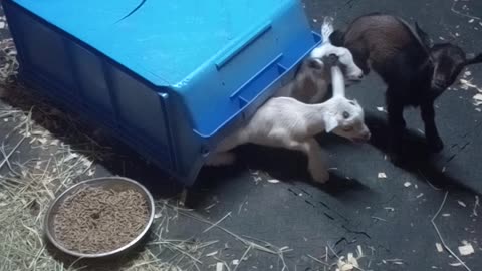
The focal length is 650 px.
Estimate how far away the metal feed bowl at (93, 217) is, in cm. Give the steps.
Opposite edges: (45, 217), (154, 217)
Actual span ~ 32.2 cm
Span in the image = 154 - 45 = 109 px
Distance from the camera = focal length * actual span / span in the image = 650 * 32.2 / 109 = 192.0 cm
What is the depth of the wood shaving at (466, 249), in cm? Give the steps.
Opposite edges: (459, 251), (473, 247)
Actual span ~ 4.2 cm
Span in the image = sqrt((473 - 459)**2 + (251 - 247)**2) = 15 px
Distance from the camera = focal length * actual span / span in the image = 650 * 4.2 / 15 = 182.0 cm
